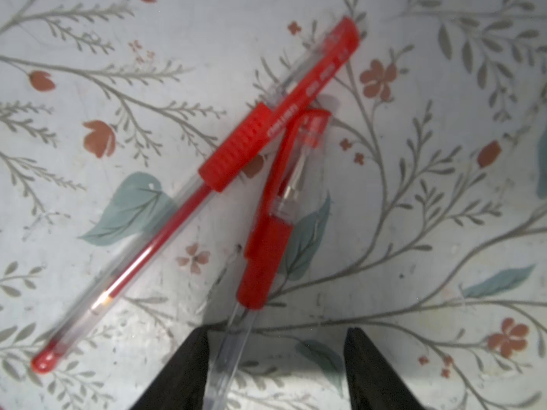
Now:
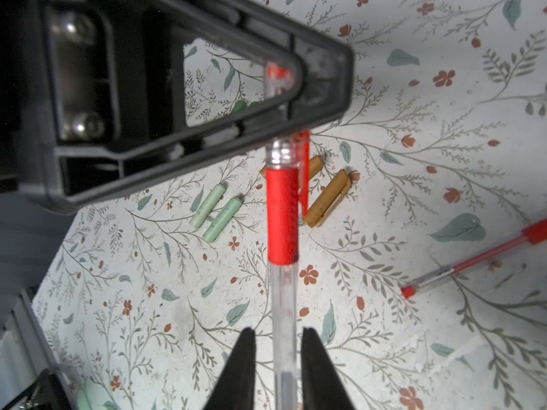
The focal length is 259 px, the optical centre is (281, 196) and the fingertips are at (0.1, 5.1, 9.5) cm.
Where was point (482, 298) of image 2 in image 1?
[193, 323]
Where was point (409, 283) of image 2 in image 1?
[51, 342]
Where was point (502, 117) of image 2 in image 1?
out of view
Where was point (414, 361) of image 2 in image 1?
out of view
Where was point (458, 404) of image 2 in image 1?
out of view
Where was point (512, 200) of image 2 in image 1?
[204, 126]
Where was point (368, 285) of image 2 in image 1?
[1, 376]
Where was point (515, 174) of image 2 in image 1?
[199, 69]
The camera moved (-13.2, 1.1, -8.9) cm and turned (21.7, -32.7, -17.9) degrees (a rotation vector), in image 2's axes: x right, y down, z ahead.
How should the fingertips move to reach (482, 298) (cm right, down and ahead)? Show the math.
In image 1: (193, 323)
Lens distortion: small
Without the rotation = (193, 323) rotated by (-21.7, 32.7, 17.9) degrees = (281, 442)
Disparity in x = 281 - 482 = -201 px
Pixels from centre = 281 - 281 = 0 px
Depth = (focal length * move right - pixels from centre * move ahead) / disparity = (259 * (-13.2) - 0 * (-8.9)) / (-201) = (-3418.8 - 0) / (-201) = -3418.8 / (-201) = 17.0 cm
Right of the camera ~ 13.3 cm
Down from the camera ~ 6.3 cm
From the fingertips = (right, down, depth) - fingertips = (13.3, 6.3, 17.0) - (0.1, 5.1, 9.5) = (13.2, 1.2, 7.5) cm
Between the fingers? no
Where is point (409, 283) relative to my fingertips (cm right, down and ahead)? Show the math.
In image 1: (51, 342)
Lens distortion: small
Without the rotation = (51, 342) rotated by (-21.7, 32.7, 17.9) degrees = (175, 370)
Disparity in x = 175 - 409 = -234 px
Pixels from centre = 175 - 281 = -106 px
Depth = (focal length * move right - pixels from centre * move ahead) / disparity = (259 * (-13.2) - (-106) * (-8.9)) / (-234) = (-3418.8 - 943.4) / (-234) = -4362.2 / (-234) = 18.6 cm
Right of the camera ~ 9.2 cm
Down from the camera ~ 5.8 cm
From the fingertips = (right, down, depth) - fingertips = (9.2, 5.8, 18.6) - (0.1, 5.1, 9.5) = (9.1, 0.7, 9.1) cm
Between the fingers? no
